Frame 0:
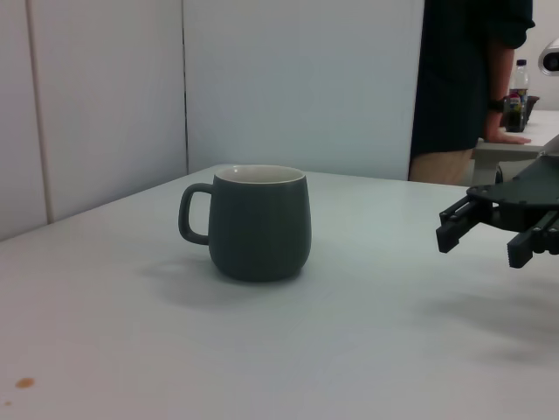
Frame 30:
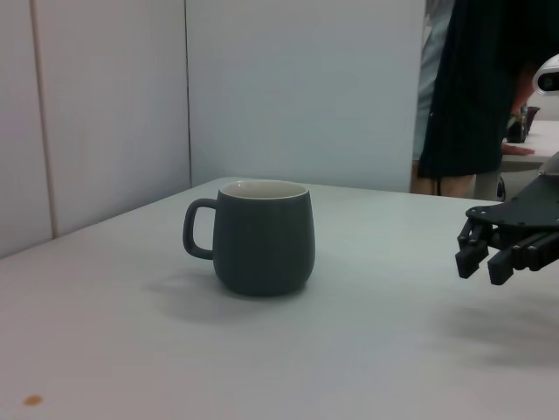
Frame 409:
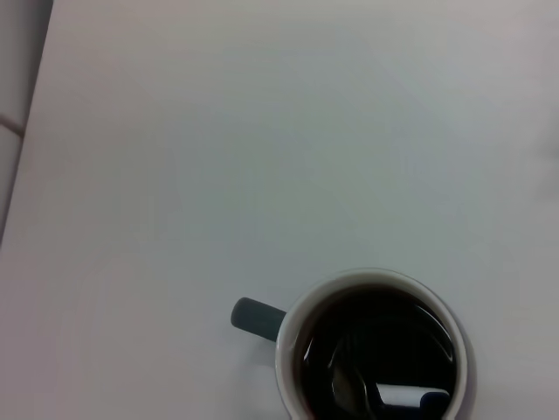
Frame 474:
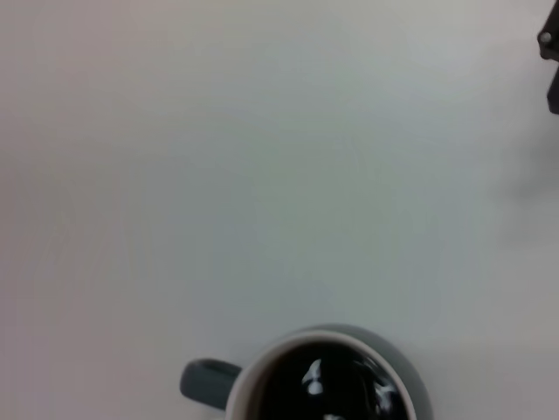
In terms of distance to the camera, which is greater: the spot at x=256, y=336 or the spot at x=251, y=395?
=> the spot at x=256, y=336
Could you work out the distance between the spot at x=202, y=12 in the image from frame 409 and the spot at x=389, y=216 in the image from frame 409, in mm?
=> 225mm
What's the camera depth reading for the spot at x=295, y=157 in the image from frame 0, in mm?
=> 872mm
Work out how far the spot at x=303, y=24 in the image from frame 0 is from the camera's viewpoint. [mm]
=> 806mm
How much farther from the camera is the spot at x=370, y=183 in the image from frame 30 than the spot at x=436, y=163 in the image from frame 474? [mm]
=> 533mm
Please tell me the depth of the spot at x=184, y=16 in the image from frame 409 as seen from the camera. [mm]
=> 425mm
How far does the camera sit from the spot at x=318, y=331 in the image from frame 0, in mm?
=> 379mm
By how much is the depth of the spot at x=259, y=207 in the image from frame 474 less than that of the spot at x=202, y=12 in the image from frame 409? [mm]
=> 81mm
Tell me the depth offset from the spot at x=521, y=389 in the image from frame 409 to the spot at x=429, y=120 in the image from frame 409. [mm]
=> 61mm
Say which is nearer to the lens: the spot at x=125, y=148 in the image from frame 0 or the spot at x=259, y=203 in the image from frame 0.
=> the spot at x=259, y=203 in the image from frame 0
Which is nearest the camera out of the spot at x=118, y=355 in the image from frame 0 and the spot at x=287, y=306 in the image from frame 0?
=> the spot at x=118, y=355 in the image from frame 0
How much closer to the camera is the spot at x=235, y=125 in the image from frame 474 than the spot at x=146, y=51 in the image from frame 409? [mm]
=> 65mm
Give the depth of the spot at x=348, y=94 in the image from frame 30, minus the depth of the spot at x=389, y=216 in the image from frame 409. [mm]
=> 491mm
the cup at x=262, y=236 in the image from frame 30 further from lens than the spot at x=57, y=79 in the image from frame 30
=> no
